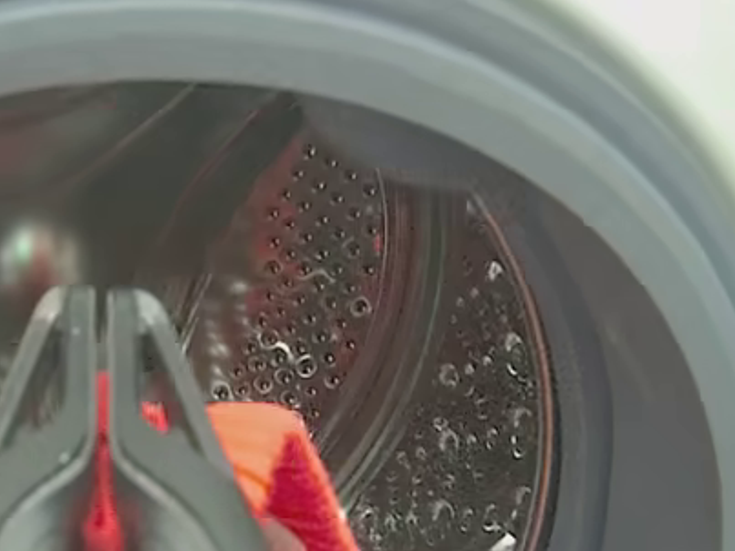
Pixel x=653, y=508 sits 22.5 cm from the camera.
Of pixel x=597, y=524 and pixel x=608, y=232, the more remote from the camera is pixel x=597, y=524.
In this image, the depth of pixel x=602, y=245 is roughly 18.7 cm.
